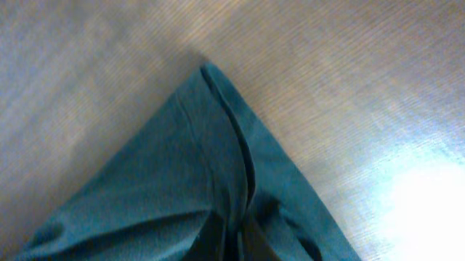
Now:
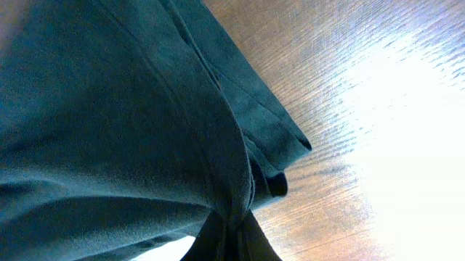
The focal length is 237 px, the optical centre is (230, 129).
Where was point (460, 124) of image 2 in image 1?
out of view
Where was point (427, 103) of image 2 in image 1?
out of view
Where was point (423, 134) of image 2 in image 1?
out of view
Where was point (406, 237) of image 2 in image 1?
out of view
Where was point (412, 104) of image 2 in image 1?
out of view
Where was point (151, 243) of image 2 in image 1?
out of view
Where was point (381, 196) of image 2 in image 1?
out of view
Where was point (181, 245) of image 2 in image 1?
out of view
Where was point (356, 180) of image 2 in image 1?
out of view
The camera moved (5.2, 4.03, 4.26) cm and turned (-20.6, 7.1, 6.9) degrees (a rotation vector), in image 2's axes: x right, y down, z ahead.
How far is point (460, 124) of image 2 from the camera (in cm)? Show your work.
In image 1: out of view, so can't triangulate
Depth by eye ≈ 15.0 cm
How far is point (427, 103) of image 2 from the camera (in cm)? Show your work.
In image 1: out of view, so can't triangulate
Depth by eye ≈ 14.5 cm
